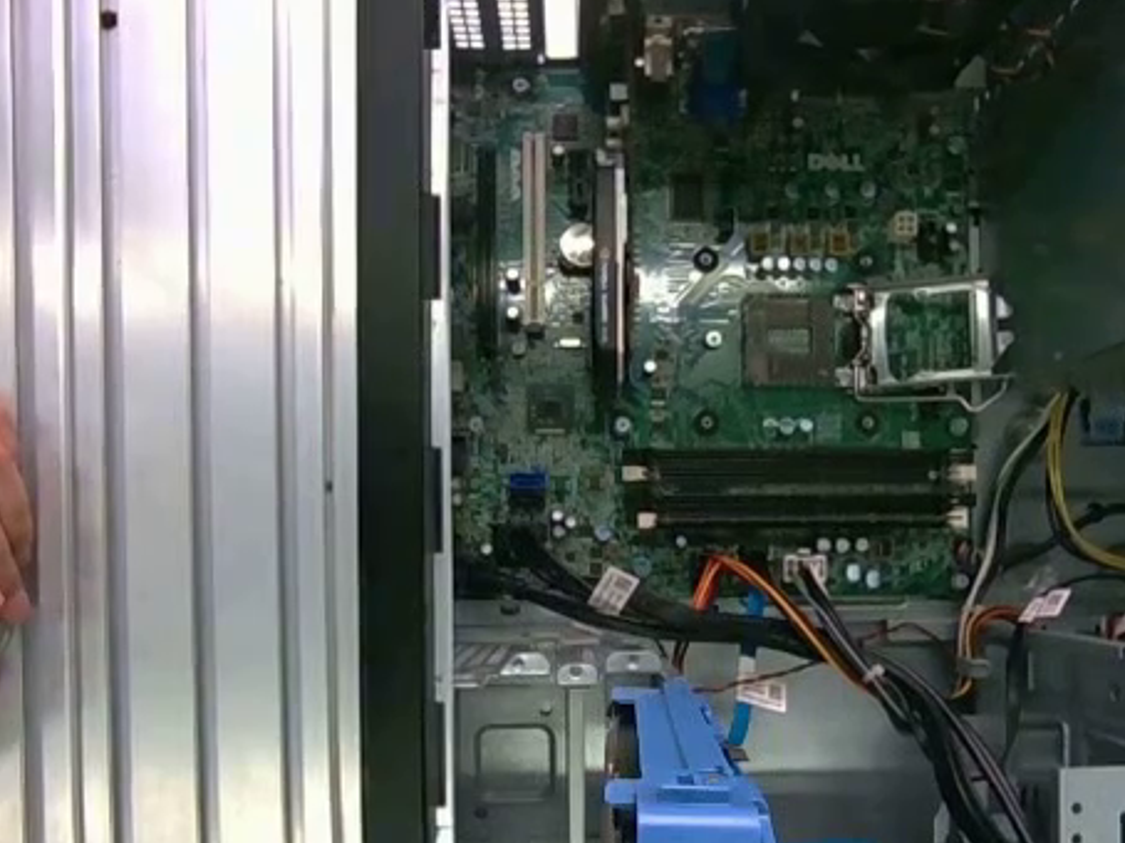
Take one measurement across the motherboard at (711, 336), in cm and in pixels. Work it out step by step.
Actual size ~ 20.9 cm
Edges: (706, 549), (718, 88)
Size in pixels = sqrt((718 - 706)**2 + (549 - 88)**2) = 461 px
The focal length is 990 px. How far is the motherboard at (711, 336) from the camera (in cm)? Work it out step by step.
Depth = focal length * actual size / size in pixels = 990 * 20.9 / 461 = 44.9 cm
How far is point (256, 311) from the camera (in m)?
0.461
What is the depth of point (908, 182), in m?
0.456
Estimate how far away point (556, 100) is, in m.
0.449
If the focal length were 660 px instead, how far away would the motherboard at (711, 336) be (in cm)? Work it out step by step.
Depth = focal length * actual size / size in pixels = 660 * 20.9 / 461 = 29.9 cm
